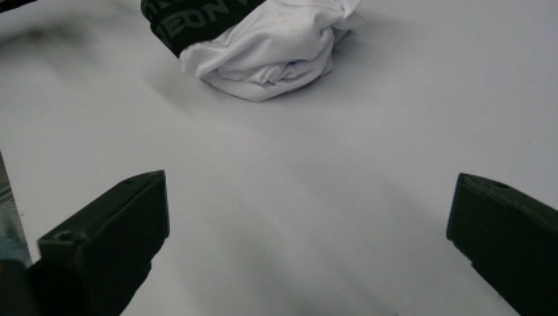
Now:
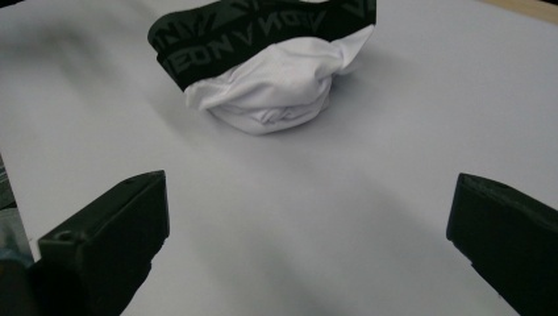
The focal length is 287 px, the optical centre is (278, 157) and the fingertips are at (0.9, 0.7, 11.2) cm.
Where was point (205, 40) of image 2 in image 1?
[199, 3]
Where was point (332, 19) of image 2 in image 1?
out of view
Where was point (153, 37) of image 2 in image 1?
[146, 5]
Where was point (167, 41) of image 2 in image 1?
[160, 6]
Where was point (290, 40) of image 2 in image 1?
out of view
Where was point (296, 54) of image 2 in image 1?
[294, 5]
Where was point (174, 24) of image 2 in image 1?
out of view
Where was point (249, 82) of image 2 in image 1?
[246, 36]
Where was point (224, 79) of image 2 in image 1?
[220, 42]
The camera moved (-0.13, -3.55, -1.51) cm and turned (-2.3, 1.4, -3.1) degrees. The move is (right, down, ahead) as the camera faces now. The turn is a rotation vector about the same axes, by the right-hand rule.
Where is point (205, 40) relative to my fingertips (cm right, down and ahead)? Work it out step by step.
Match in image 1: (199, 3)
Lens distortion: small
Corrected for the turn = (199, 3) rotated by (2.3, -1.4, 3.1) degrees = (199, -18)
Disparity in y = -18 − 40 = -58 px
Pixels from centre = -18 − 157 = -175 px
Depth = (focal length × move down − pixels from centre × move ahead) / disparity = (287 × (-3.55) − (-175) × (-1.51)) / (-58) = (-1018.85 − 264.25) / (-58) = -1283.1 / (-58) = 22.1 cm
Right of the camera = (x − centre x) × depth / focal length = (205 − 278) × 22.1 / 287 = -5.6 cm
Down from the camera = (y − centre y) × depth / focal length = (40 − 157) × 22.1 / 287 = -9.0 cm
Offset = (right, down, depth) − fingertips = (-5.6, -9.0, 22.1) − (0.9, 0.7, 11.2) = (-6.5, -9.7, 10.9) cm
If I closed now, would that point be between the fingertips? no
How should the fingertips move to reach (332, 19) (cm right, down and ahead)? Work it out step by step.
Match in image 1: out of view, so can't triangulate
Depth by eye ≈ 24.5 cm
Right of the camera = (x − centre x) × depth / focal length = (332 − 278) × 24.5 / 287 = 4.6 cm
Down from the camera = (y − centre y) × depth / focal length = (19 − 157) × 24.5 / 287 = -11.8 cm
Offset = (right, down, depth) − fingertips = (4.6, -11.8, 24.5) − (0.9, 0.7, 11.2) = (3.7, -12.5, 13.3) cm
If I closed now, would that point be between the fingertips? no
